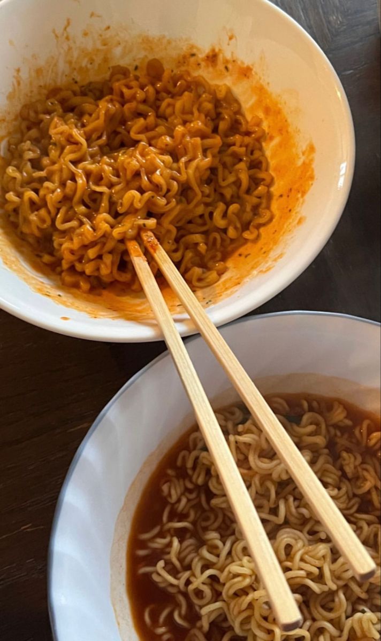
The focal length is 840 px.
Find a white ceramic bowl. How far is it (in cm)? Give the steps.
Pixel: (159, 429)
Endpoints: (48, 573), (332, 314)
Size in the image = √((332 - 48)² + (573 - 314)²) = 384 px
Physical size ≈ 18.8 cm
Distance = focal length · physical size / size in the image = 840 · 18.8 / 384 = 41.1 cm
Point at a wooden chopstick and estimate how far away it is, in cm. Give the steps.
Pixel: (222, 455)
Endpoints: (129, 240), (293, 628)
Size in the image = √((293 - 129)² + (628 - 240)²) = 421 px
Physical size ≈ 16.2 cm
Distance = focal length · physical size / size in the image = 840 · 16.2 / 421 = 32.3 cm
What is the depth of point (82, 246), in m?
0.41
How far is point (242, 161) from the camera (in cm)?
43.8
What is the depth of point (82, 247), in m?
0.41
